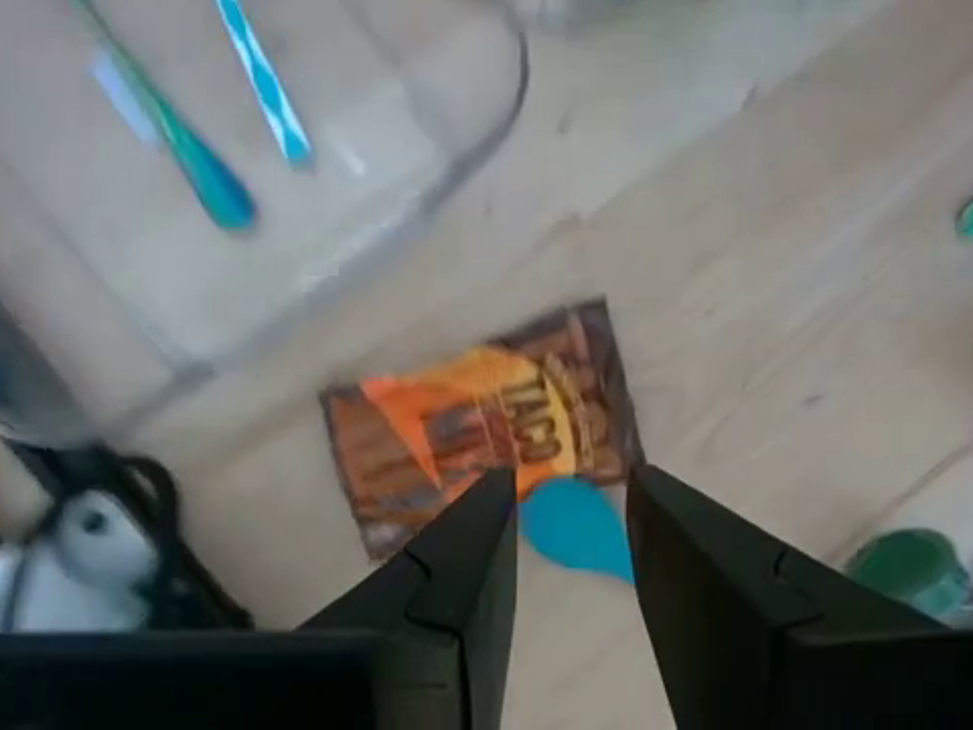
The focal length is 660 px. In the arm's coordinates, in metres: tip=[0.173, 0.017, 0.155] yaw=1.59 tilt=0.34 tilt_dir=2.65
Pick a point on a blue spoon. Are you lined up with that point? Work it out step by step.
Blue spoon: pixel (570, 524)
Where the gripper would land: (470, 401)
Offset right in the image ≈ 0.042 m
Offset up in the image ≈ -0.053 m
Image right, in the arm's axes = (cos(yaw), sin(yaw)) = (cos(1.59), sin(1.59)) = (-0.019, 1.000)
Image up, in the arm's axes = (-sin(yaw), cos(yaw)) = (-1.000, -0.019)
Move = offset right × image right + offset up × image up = 0.042 × (-0.019, 1.000) + (-0.053) × (-1.000, -0.019) = (0.052, 0.043) m
Target = tip + move = (0.173, 0.017) + (0.052, 0.043) = (0.225, 0.060) m
Length of the move = √(0.052² + 0.043²) = 0.067 m
Lined up (within 0.02 m)? 0.067 ≥ 0.02, so no
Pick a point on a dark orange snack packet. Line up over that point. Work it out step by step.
Dark orange snack packet: pixel (521, 406)
Where the gripper would land: (470, 401)
Offset right in the image ≈ 0.021 m
Offset up in the image ≈ -0.002 m
Image right, in the arm's axes = (cos(yaw), sin(yaw)) = (cos(1.59), sin(1.59)) = (-0.019, 1.000)
Image up, in the arm's axes = (-sin(yaw), cos(yaw)) = (-1.000, -0.019)
Move = offset right × image right + offset up × image up = 0.021 × (-0.019, 1.000) + (-0.002) × (-1.000, -0.019) = (0.002, 0.021) m
Target = tip + move = (0.173, 0.017) + (0.002, 0.021) = (0.175, 0.038) m
Length of the move = √(0.002² + 0.021²) = 0.021 m
Lined up before moving (within 0.02 m)? 0.021 ≥ 0.02, so no
